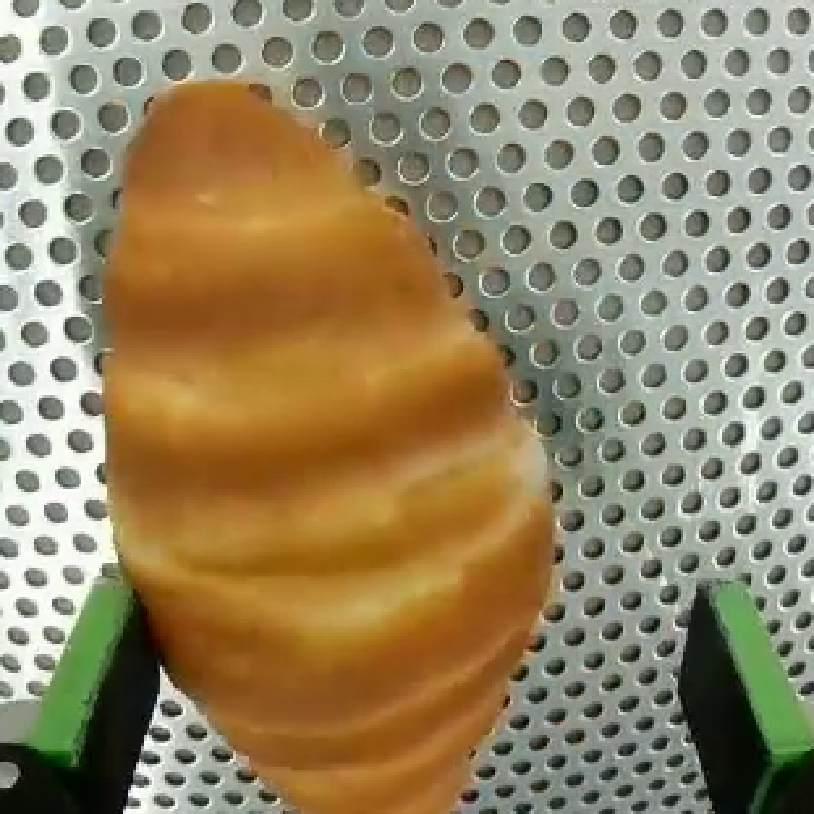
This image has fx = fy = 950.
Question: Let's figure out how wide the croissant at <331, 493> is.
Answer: 6.2 centimetres

